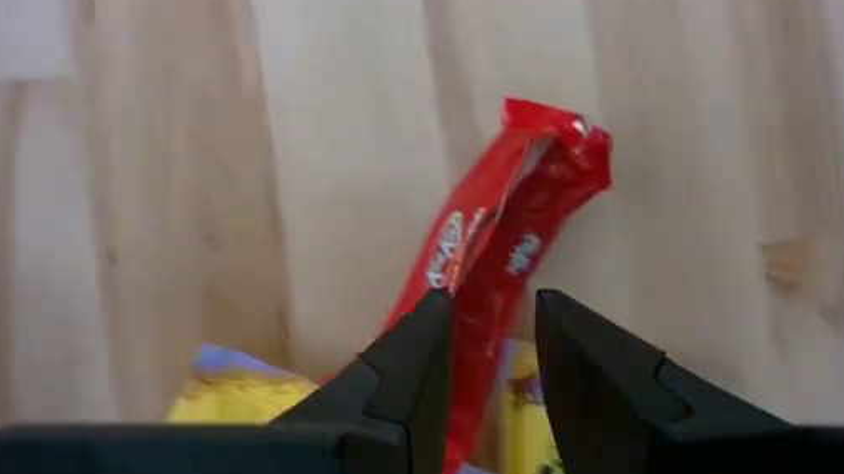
If y coordinates were measured upward from the bottom edge of the photo, which of the yellow wrapper at pixel x=532, y=469 or the red wrapper at pixel x=539, y=171 would have the smaller y?
the yellow wrapper
If your eyes travel up the frame, which of the yellow wrapper at pixel x=532, y=469 or the red wrapper at pixel x=539, y=171 is the final one they meet?
the red wrapper
